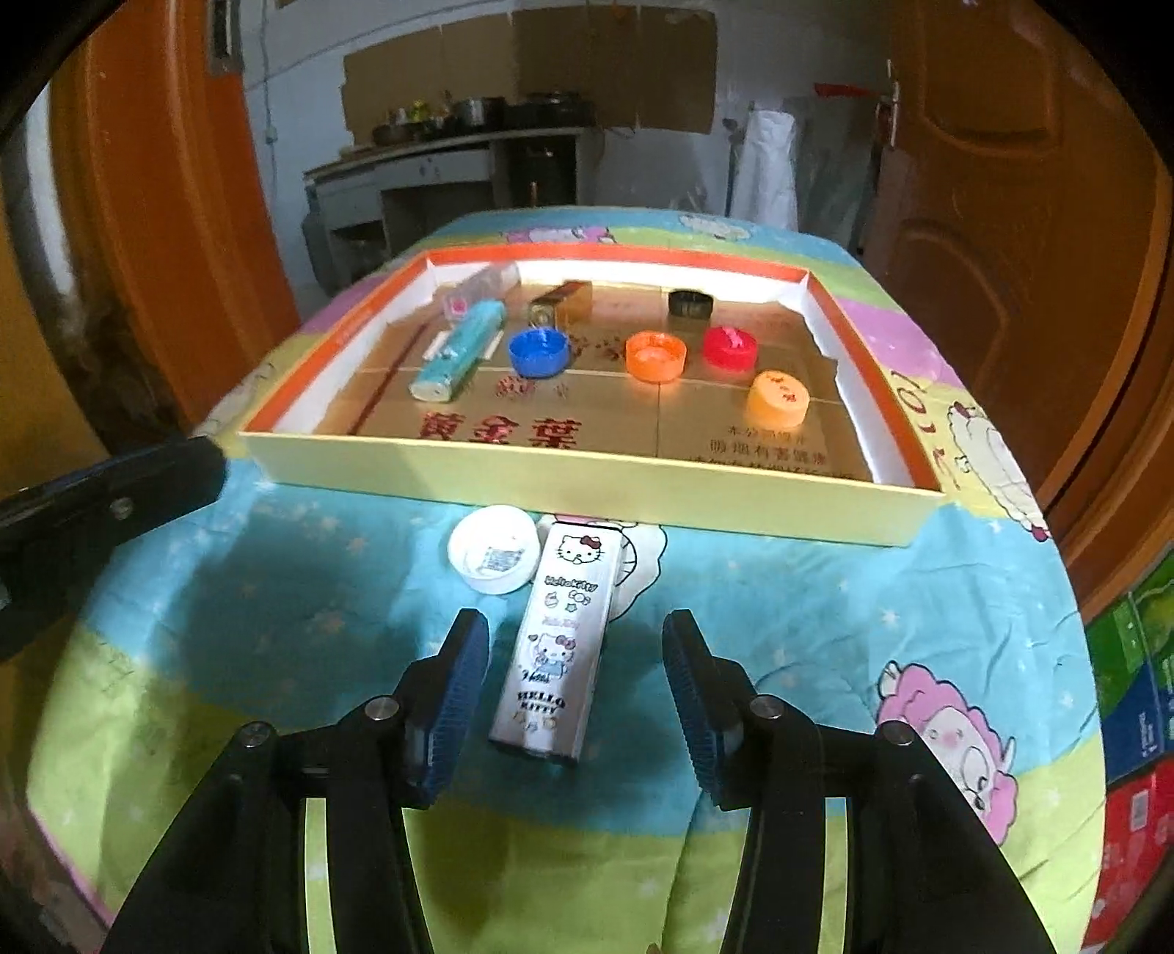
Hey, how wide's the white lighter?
0.025 m
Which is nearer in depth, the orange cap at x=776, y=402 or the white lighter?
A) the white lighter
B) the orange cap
A
